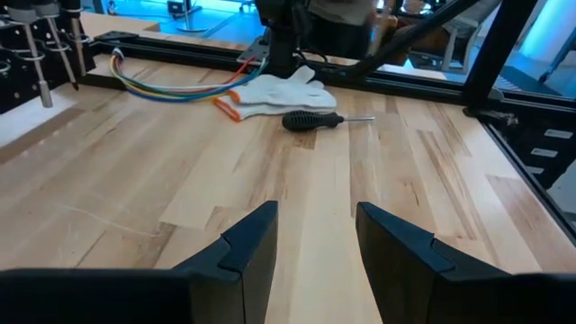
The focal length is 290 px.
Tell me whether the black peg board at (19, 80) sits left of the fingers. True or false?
True.
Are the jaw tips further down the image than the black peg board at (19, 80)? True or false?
True.
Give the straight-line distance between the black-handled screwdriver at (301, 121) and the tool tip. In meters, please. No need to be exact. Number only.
0.31
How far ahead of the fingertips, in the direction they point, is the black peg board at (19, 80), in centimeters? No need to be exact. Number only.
26
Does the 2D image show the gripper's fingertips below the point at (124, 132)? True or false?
True.
